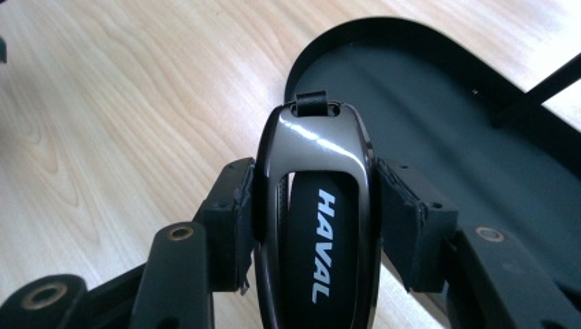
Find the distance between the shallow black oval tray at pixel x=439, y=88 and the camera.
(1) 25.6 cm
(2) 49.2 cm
(1) 25.6 cm
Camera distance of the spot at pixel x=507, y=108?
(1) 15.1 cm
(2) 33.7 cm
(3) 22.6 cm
(3) 22.6 cm
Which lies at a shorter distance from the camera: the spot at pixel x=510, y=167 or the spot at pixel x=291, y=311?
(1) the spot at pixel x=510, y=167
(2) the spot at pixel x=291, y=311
(2) the spot at pixel x=291, y=311
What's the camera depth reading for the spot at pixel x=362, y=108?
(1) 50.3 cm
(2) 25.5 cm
(2) 25.5 cm
